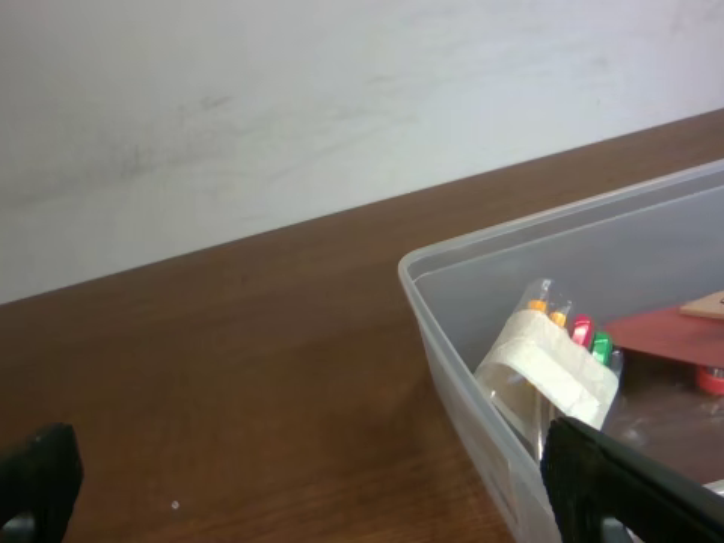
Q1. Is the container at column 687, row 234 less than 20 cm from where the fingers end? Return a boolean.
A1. False

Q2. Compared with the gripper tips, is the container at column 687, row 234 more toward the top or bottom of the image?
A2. Top

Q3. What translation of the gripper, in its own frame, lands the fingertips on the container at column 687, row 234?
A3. Right: 24.2 cm, down: 4.5 cm and forward: 22.5 cm

